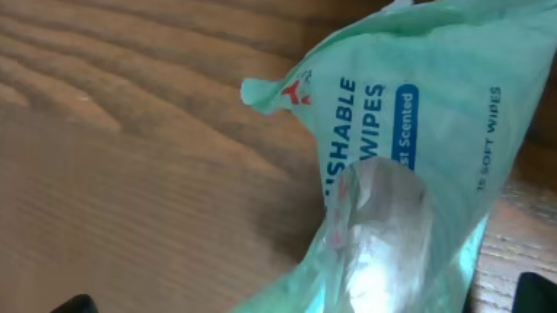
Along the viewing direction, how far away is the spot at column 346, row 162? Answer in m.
about 0.098 m
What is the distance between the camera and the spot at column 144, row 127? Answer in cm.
about 18.5 cm
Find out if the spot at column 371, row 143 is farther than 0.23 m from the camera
no
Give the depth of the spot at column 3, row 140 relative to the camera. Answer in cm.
about 23.1 cm
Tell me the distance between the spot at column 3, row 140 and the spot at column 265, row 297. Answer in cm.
about 17.8 cm
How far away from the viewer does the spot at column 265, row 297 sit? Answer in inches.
about 4.6 in
